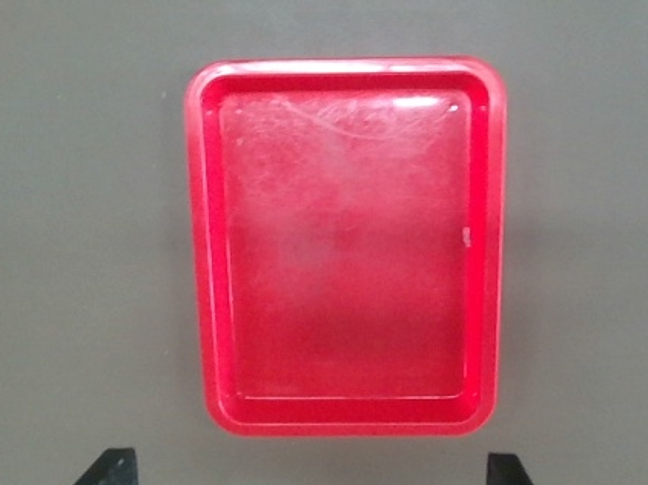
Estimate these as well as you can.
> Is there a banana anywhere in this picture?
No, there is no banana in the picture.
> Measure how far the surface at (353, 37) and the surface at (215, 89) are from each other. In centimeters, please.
12.5 cm
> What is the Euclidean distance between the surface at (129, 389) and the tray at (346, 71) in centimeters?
36.3 cm
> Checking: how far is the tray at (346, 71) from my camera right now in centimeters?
49.5 cm
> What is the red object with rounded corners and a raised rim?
A shallow tray.
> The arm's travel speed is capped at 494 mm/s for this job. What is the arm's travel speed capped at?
The arm's travel speed is capped at 494 mm/s.
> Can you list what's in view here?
A red tray, a grey surface and two black gripper tips.
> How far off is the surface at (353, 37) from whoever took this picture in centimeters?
50.7 cm
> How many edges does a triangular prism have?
A triangular prism has nine edges.
